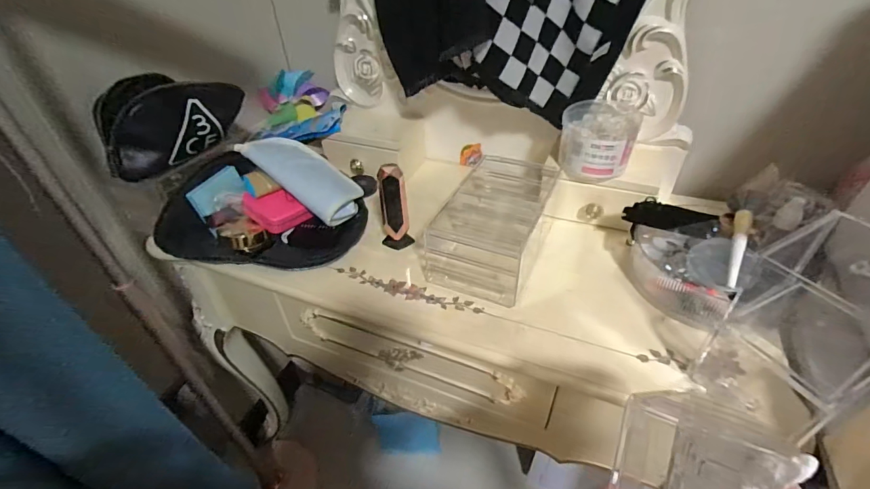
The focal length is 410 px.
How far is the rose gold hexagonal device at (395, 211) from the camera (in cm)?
64.8
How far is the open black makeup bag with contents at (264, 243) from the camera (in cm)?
67.5
